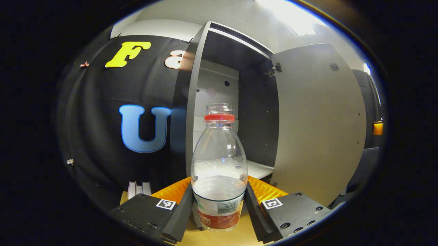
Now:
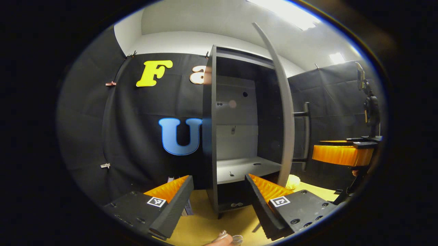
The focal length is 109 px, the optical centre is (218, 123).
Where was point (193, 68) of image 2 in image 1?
[172, 52]
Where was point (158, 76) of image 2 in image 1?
[131, 57]
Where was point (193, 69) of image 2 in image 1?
[171, 52]
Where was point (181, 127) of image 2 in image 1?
[145, 117]
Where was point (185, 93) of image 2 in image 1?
[155, 77]
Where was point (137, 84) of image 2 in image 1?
[106, 65]
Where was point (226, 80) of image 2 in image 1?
[208, 65]
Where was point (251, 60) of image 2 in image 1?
[246, 44]
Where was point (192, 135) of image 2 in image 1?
[158, 128]
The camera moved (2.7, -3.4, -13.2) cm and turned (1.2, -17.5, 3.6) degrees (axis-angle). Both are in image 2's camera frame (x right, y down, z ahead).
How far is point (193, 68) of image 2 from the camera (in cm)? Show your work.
In image 1: (172, 52)
Lens distortion: too large to triangulate
Depth ~ 81.1 cm
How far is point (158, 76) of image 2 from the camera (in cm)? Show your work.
In image 1: (131, 57)
Lens distortion: too large to triangulate
Depth ~ 70.7 cm
